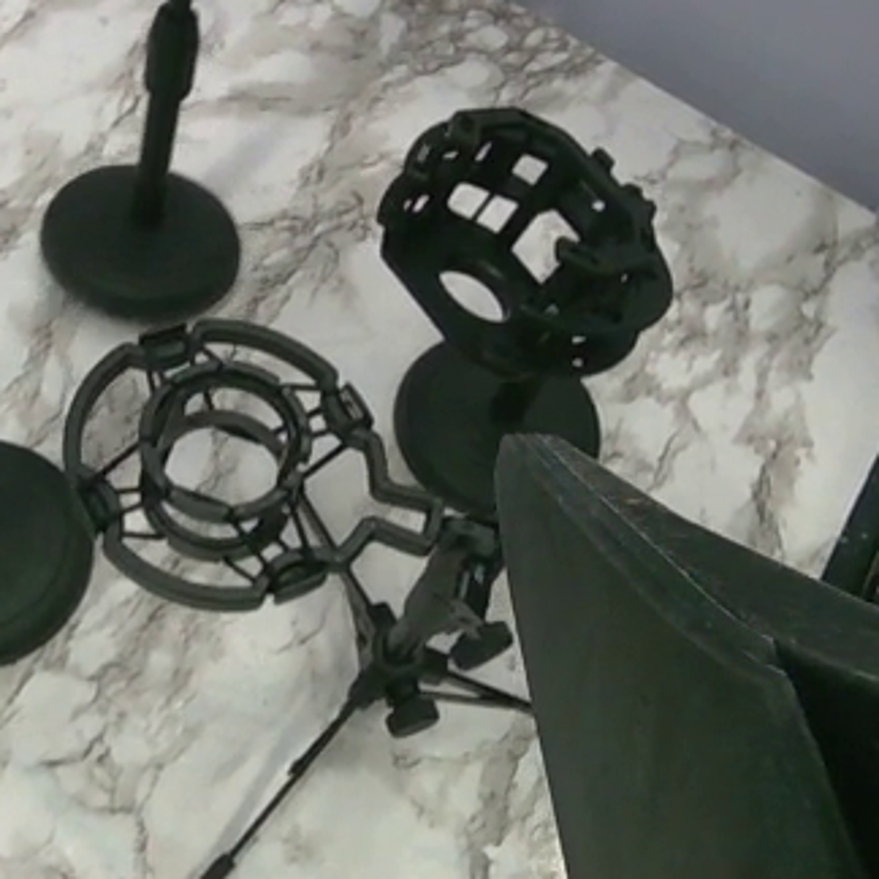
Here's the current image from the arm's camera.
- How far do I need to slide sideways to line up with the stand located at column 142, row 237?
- It's 70 mm left.
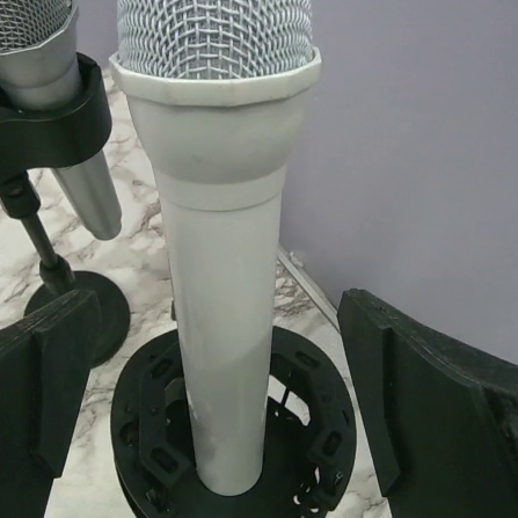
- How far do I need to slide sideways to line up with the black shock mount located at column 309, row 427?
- It's 38 mm right.
